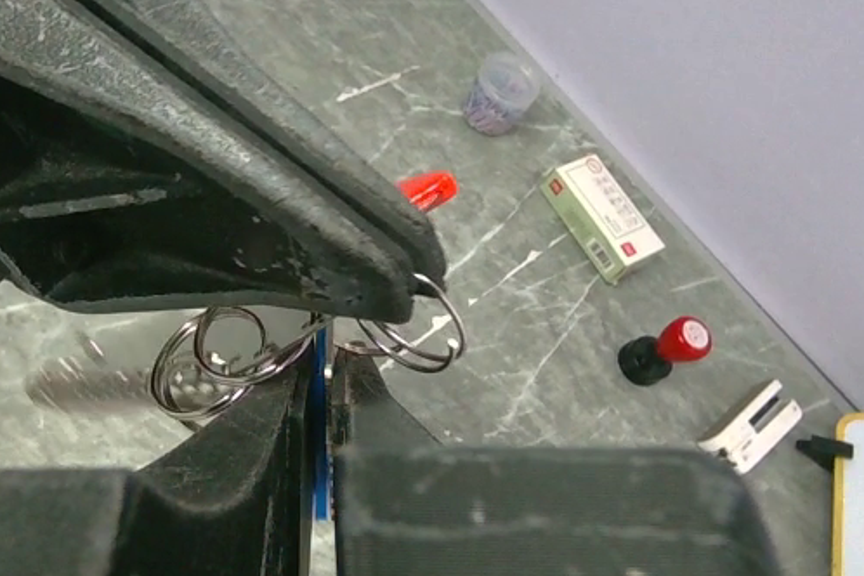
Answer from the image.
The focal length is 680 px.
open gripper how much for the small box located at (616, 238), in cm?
about 6.1 cm
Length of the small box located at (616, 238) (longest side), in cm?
about 11.2 cm
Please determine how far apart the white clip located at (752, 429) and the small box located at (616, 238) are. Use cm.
about 19.4 cm
